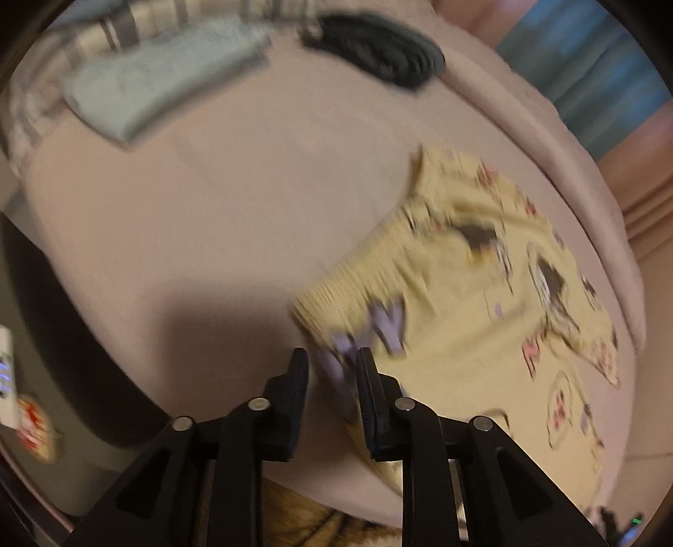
lens-to-spot at pixel 242,206 distance: 16.0 cm
farther object (the spot at pixel 176,185 | the spot at pixel 494,265): the spot at pixel 494,265
lens-to-spot at pixel 266,348 distance: 13.7 cm
measured distance the spot at pixel 494,265 to the spot at pixel 176,185: 26.9 cm
the spot at pixel 236,401 depth estimate: 12.1 cm
